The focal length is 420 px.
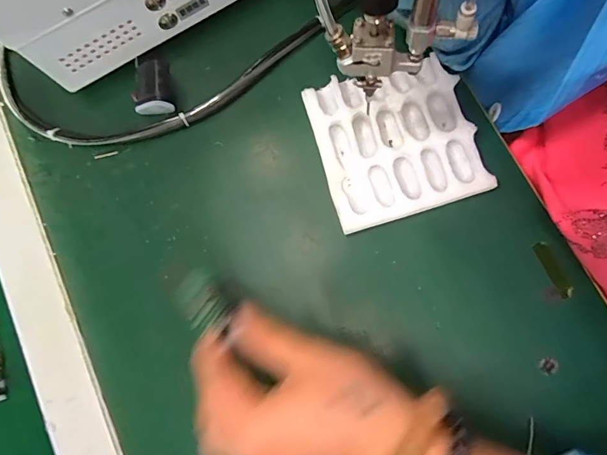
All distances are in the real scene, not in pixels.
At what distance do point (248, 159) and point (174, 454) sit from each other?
25.3cm

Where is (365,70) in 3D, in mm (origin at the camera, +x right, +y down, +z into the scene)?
(38, -96, 248)

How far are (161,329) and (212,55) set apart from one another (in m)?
0.256

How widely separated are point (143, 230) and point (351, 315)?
7.75 inches

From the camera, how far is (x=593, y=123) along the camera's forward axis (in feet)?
1.036

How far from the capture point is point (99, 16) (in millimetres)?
334

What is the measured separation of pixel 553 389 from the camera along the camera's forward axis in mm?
321

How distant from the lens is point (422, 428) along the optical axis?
0.703 feet

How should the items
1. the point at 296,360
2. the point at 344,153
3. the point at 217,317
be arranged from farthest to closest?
the point at 344,153 → the point at 217,317 → the point at 296,360

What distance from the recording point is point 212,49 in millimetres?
396

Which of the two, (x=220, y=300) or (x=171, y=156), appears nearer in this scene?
(x=220, y=300)

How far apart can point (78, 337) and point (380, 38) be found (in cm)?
33.3

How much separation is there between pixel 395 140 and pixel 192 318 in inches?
8.66

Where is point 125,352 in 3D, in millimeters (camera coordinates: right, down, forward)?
(-151, 106, 363)

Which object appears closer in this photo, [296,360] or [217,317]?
[296,360]

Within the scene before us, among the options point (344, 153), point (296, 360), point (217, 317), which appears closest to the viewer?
point (296, 360)

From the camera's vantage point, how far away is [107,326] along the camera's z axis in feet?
1.199

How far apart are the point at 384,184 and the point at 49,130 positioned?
12.14 inches

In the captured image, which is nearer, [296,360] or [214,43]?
[296,360]

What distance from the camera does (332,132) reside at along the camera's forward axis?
1.191ft

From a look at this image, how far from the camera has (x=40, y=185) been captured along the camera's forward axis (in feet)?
1.304

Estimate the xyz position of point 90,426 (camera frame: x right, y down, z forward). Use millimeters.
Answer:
(-173, 162, 350)

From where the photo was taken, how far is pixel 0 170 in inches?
15.70
